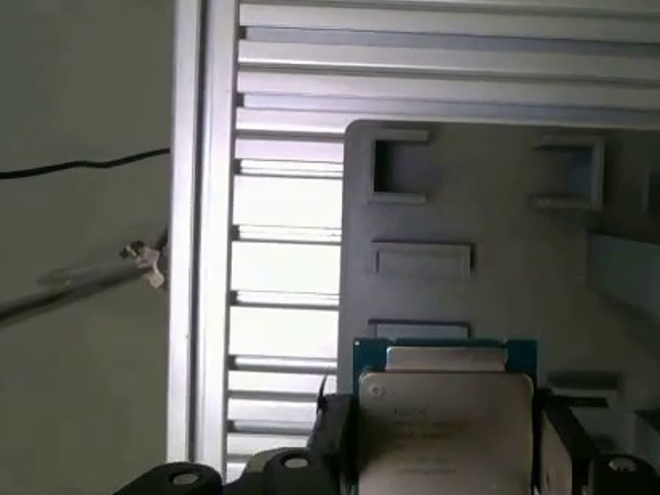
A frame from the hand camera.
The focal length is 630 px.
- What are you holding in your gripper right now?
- a CPU
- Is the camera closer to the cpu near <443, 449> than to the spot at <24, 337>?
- Yes.
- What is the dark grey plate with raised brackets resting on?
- The grey plate is resting on a silver, slatted metal surface.
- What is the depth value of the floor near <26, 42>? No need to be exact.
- About 126 cm.
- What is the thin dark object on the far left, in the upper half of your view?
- a black cable
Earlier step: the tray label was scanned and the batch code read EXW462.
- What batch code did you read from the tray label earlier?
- EXW462
